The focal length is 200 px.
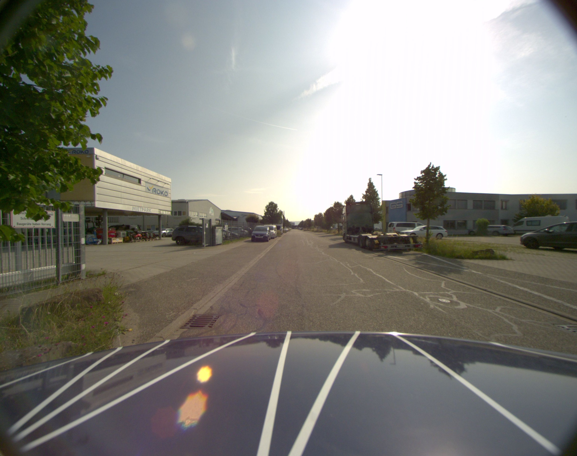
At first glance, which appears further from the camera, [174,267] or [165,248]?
[165,248]

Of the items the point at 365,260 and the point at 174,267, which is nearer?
the point at 174,267

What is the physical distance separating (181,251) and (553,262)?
1884cm

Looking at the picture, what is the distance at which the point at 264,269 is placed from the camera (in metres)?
8.24

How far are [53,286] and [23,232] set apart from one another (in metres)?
5.40

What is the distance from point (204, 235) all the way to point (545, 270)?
19.3 m

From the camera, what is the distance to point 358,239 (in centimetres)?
1525

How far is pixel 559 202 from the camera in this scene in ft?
115

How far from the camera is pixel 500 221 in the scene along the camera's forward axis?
114 ft

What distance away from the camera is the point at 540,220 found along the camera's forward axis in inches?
1102

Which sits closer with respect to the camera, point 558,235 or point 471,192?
point 558,235

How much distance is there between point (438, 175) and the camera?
11751 mm

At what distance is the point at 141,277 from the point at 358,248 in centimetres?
1335

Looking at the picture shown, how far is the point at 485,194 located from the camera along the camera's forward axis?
3396 cm

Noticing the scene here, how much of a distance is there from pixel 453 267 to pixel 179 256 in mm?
13061

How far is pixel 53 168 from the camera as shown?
1707 millimetres

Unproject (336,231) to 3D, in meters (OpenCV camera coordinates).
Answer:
(9.32, 0.25, 40.01)

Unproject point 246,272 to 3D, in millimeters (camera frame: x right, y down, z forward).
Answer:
(-1639, 1631, 7772)

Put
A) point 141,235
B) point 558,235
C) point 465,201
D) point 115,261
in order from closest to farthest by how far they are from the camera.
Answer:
point 115,261 → point 558,235 → point 141,235 → point 465,201

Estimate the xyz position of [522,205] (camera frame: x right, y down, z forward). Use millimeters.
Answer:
(36830, -3881, 32088)

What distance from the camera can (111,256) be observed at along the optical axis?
463 inches

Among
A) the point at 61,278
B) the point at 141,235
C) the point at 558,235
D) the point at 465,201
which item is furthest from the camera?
the point at 465,201

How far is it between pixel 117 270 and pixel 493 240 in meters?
29.9
